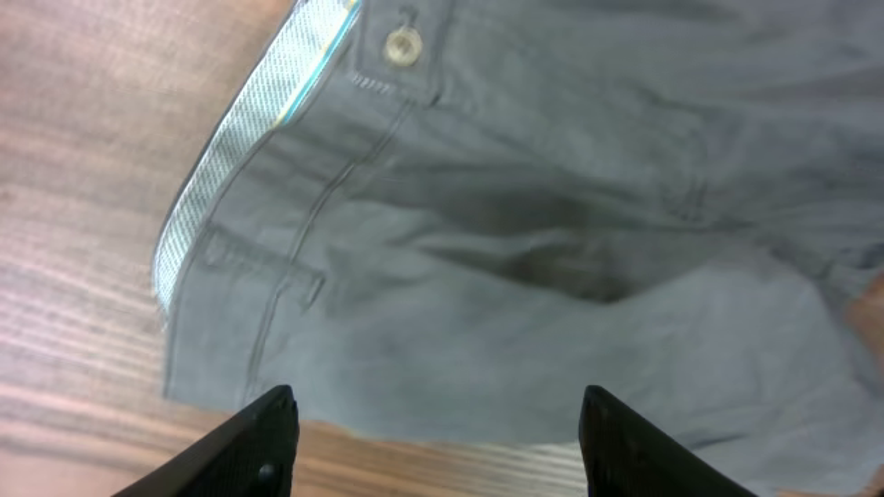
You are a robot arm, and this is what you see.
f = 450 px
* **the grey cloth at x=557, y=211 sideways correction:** right: 6.3 centimeters
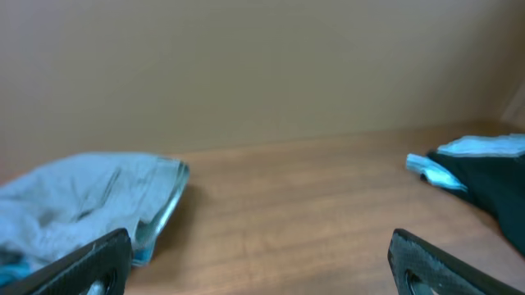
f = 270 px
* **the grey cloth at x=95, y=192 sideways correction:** left: 26.7 centimeters
